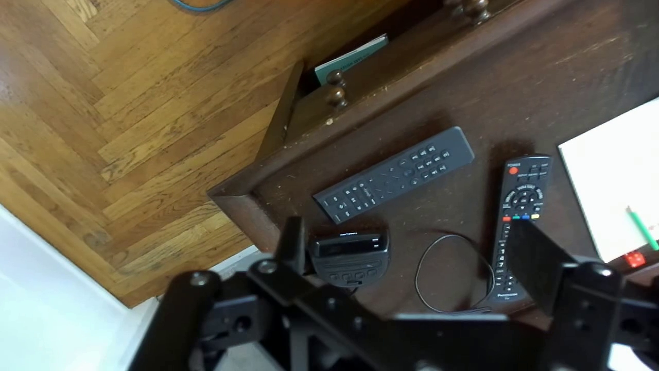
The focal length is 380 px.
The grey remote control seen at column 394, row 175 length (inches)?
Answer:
6.7
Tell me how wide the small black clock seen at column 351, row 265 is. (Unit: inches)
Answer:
3.7
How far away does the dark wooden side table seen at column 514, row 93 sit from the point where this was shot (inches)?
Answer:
14.9
